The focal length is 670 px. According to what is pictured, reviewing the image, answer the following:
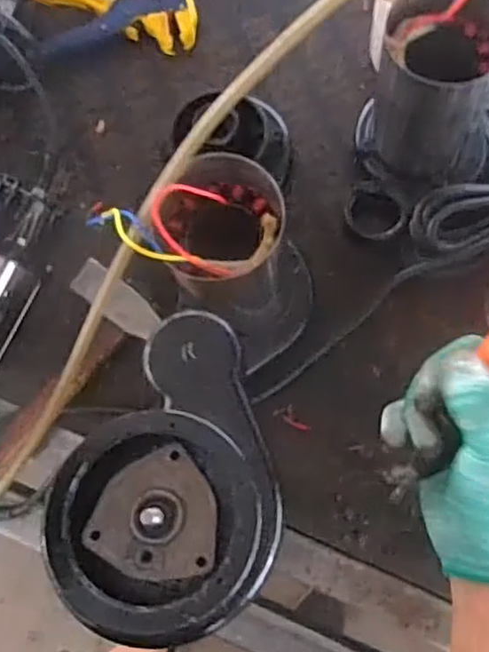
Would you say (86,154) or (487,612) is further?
(86,154)

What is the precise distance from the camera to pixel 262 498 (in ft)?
1.134

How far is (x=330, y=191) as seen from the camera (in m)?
0.628

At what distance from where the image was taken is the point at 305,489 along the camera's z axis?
567mm

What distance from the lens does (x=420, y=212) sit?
1.868ft

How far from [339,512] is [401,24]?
1.283 ft

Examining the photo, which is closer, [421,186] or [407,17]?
[407,17]

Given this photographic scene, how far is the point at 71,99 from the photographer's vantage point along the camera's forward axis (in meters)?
0.670

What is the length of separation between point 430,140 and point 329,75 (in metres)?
0.161

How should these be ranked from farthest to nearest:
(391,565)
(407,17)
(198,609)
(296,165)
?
(296,165)
(391,565)
(407,17)
(198,609)

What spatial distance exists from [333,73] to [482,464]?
457 mm

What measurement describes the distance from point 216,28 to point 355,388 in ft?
1.276

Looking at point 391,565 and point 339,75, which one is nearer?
point 391,565

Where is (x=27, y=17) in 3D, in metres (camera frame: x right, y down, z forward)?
(-0.214, -0.307, 0.686)

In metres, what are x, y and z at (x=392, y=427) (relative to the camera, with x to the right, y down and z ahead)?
(0.087, 0.060, 0.385)

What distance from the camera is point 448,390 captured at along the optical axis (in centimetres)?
33.8

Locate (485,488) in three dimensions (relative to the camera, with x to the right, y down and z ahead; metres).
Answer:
(0.125, 0.084, 0.336)

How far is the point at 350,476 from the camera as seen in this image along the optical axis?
0.568 m

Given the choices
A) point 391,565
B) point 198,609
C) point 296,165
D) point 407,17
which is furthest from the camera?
point 296,165

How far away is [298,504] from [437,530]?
0.646ft

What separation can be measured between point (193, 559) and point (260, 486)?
51 millimetres

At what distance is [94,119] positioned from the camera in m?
0.673

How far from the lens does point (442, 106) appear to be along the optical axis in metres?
0.503
